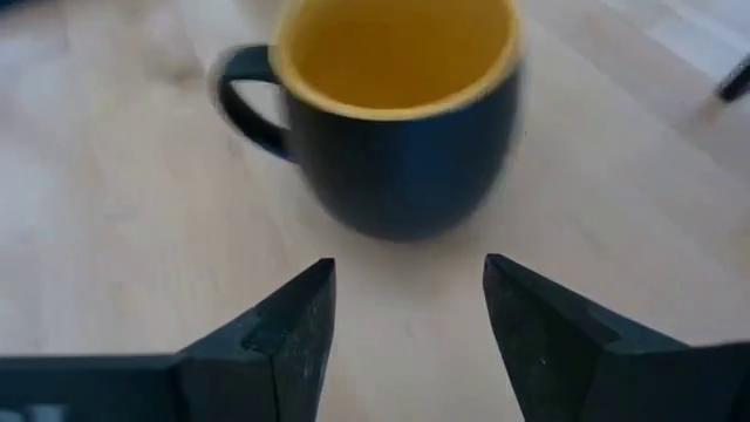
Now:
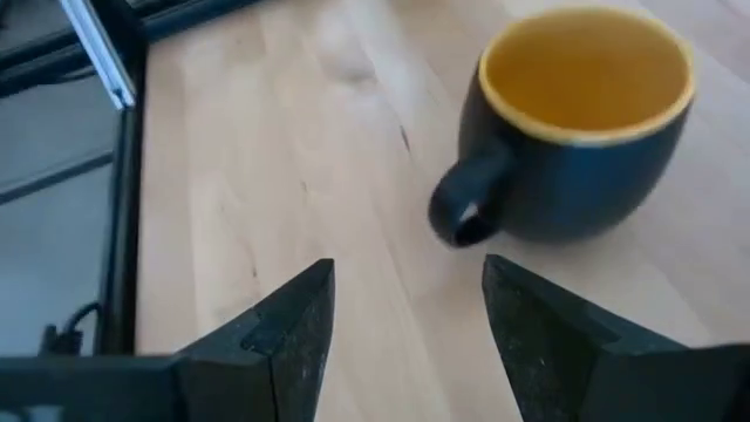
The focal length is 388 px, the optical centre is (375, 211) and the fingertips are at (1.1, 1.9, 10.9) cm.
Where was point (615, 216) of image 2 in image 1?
[473, 199]
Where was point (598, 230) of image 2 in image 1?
[460, 217]
